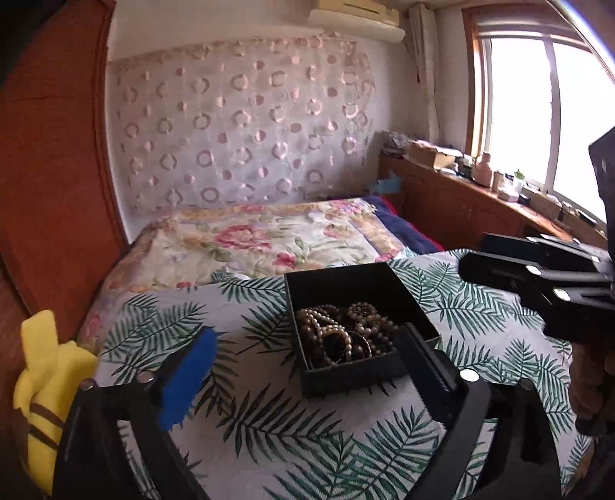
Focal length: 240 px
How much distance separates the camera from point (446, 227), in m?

1.44 m

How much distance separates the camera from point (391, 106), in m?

1.80 m

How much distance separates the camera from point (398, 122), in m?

1.90 m

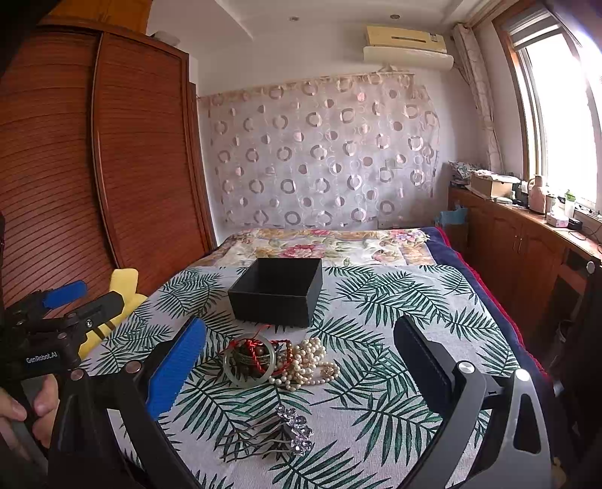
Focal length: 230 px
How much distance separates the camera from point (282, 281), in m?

0.44 m

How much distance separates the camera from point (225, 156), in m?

2.15 m

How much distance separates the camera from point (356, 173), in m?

2.02 m

